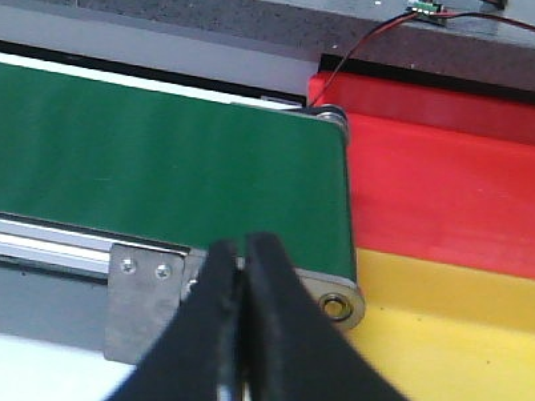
[request] How far in front of the end effector tip, along its axis, is the red tray at pixel (469, 179)?
[reply] 37.2 centimetres.
[request] sideways offset the red tray at pixel (469, 179) vs gripper
[reply] Right 17.7 centimetres.
